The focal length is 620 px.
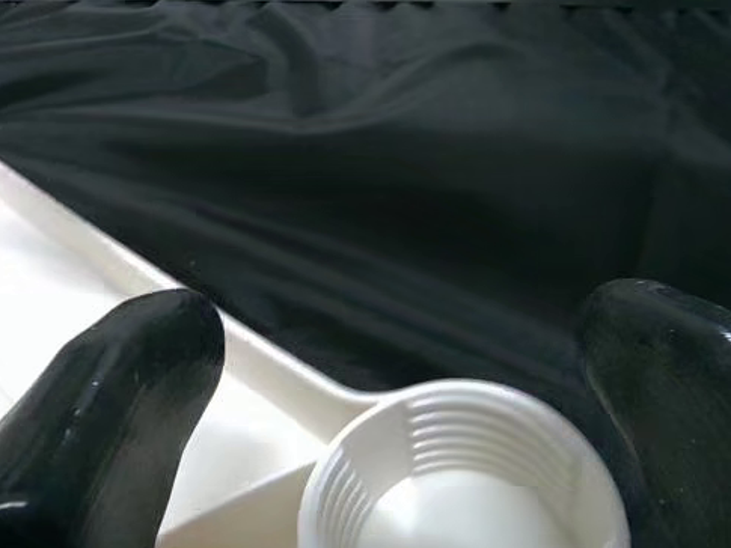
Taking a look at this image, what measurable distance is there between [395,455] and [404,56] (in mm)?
201

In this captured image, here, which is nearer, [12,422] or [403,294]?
[12,422]

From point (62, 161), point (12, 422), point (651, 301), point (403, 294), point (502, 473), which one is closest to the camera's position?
point (12, 422)

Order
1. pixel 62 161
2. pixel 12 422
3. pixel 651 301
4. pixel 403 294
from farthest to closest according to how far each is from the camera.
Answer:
pixel 62 161
pixel 403 294
pixel 651 301
pixel 12 422

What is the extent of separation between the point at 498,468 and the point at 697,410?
57mm

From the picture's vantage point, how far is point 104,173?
240 millimetres

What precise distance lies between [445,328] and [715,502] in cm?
9.2

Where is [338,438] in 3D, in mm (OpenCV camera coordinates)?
(-5, 31, 116)

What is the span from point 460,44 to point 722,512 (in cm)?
24.3

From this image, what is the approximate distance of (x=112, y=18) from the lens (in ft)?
1.154

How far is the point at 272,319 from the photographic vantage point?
0.171 metres

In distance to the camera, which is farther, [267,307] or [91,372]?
[267,307]

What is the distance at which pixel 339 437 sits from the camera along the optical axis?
116mm

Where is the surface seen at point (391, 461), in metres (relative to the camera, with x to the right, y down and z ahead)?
(0.005, 0.038, 0.124)

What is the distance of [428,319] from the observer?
0.162 meters

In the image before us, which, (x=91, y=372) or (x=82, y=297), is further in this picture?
(x=82, y=297)

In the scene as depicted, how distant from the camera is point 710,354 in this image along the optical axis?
71 mm

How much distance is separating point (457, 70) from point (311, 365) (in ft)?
0.517

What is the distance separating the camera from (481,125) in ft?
0.734

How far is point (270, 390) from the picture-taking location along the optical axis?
0.489 feet

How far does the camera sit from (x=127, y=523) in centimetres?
6.7

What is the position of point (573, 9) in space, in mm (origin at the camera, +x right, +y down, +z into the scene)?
(97, -123, 286)

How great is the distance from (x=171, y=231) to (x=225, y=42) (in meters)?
0.146
